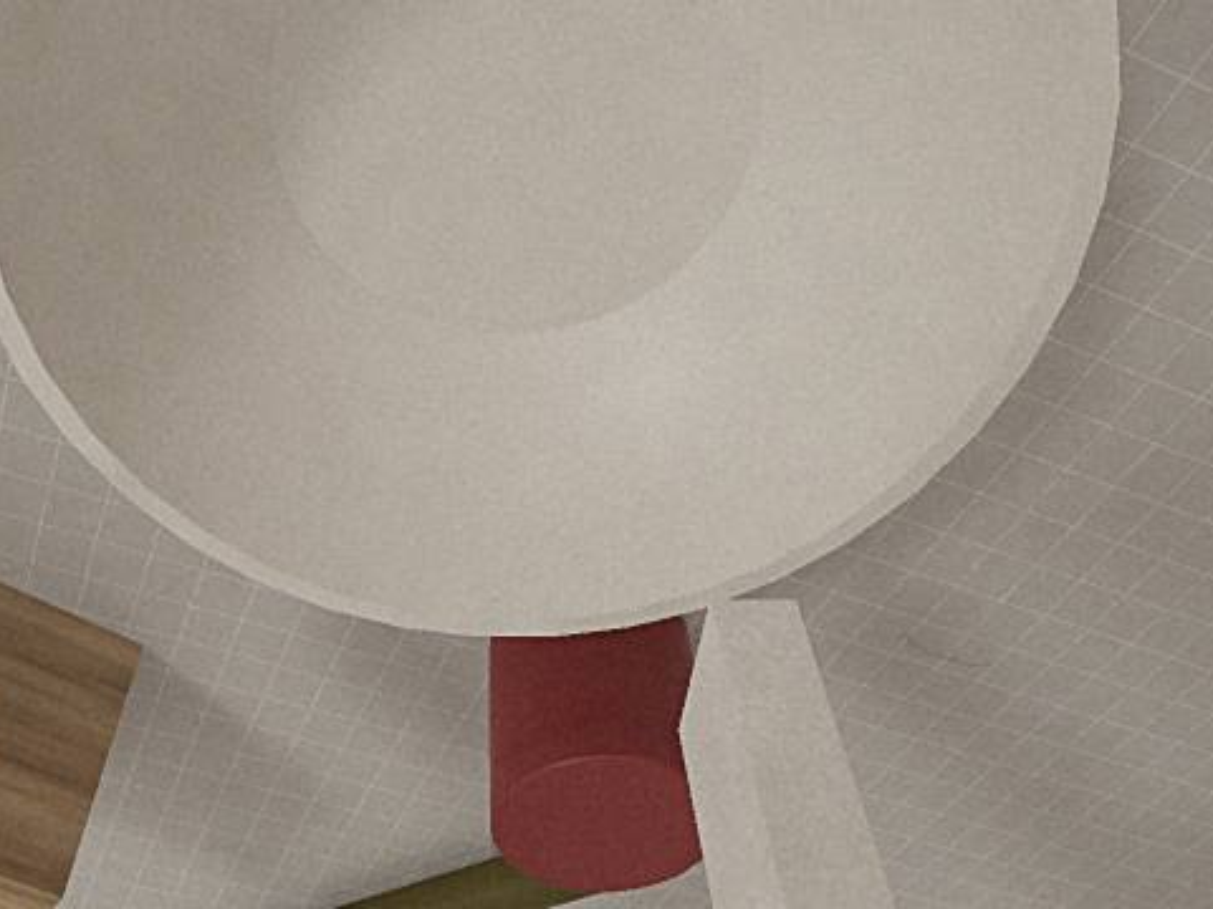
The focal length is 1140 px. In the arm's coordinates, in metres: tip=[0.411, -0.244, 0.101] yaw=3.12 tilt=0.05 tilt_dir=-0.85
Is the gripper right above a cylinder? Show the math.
Cylinder: pixel (592, 756)
Spot straight below the gripper: (359, 475)
Error right in the image ≈ 0.033 m
Error up in the image ≈ -0.036 m
Image right, in the arm's axes = (cos(yaw), sin(yaw)) = (cos(3.12), sin(3.12)) = (-1.000, 0.022)
Image up, in the arm's axes = (-sin(yaw), cos(yaw)) = (-0.022, -1.000)
Move = error right × image right + error up × image up = 0.033 × (-1.000, 0.022) + (-0.036) × (-0.022, -1.000) = (-0.032, 0.037) m
Target = tip + move = (0.411, -0.244) + (-0.032, 0.037) = (0.379, -0.207) m
Length of the move = √((-0.032)² + 0.037²) = 0.049 m
Lined up (within 0.02 m)? 0.049 ≥ 0.02, so no
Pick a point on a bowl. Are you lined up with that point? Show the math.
Bowl: pixel (524, 273)
Spot straight below the gripper: (359, 475)
Error right in the image ≈ 0.021 m
Error up in the image ≈ 0.022 m
Image right, in the arm's axes = (cos(yaw), sin(yaw)) = (cos(3.12), sin(3.12)) = (-1.000, 0.022)
Image up, in the arm's axes = (-sin(yaw), cos(yaw)) = (-0.022, -1.000)
Move = error right × image right + error up × image up = 0.021 × (-1.000, 0.022) + 0.022 × (-0.022, -1.000) = (-0.021, -0.022) m
Target = tip + move = (0.411, -0.244) + (-0.021, -0.022) = (0.390, -0.266) m
Length of the move = √((-0.021)² + (-0.022)²) = 0.030 m
Lined up (within 0.02 m)? 0.030 ≥ 0.02, so no
